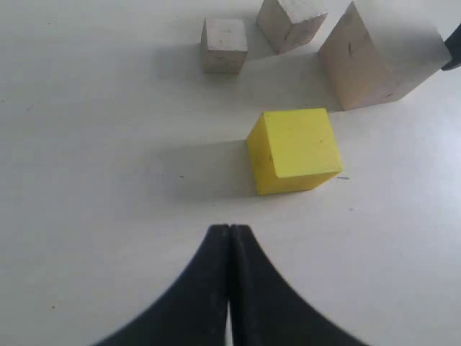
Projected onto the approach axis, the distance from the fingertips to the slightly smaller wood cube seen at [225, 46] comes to 26.0 centimeters.
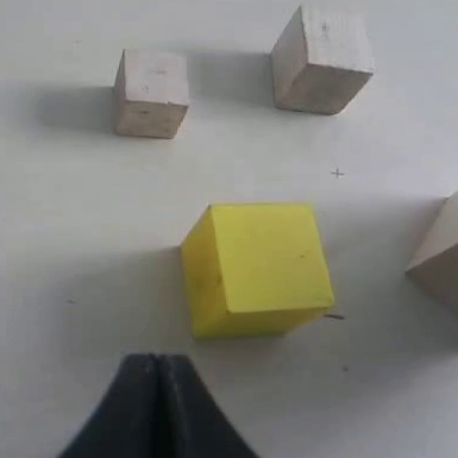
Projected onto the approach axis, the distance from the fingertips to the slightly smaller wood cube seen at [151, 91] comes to 26.3 centimeters.
